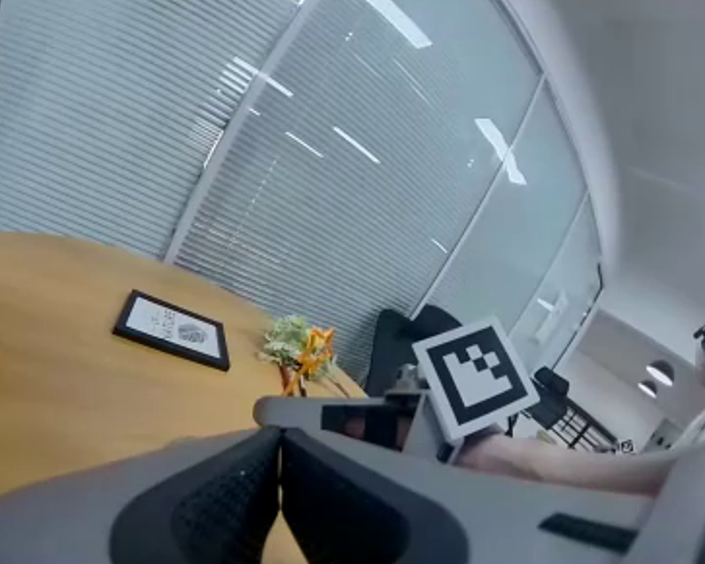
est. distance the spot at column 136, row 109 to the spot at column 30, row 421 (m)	0.792
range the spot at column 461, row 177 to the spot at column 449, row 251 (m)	0.334
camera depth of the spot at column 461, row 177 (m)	1.259
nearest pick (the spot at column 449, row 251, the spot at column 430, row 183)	spot at column 430, row 183
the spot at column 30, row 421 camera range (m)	0.153
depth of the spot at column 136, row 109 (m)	0.581
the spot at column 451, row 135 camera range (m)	1.149
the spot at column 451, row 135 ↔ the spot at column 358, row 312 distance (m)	0.823
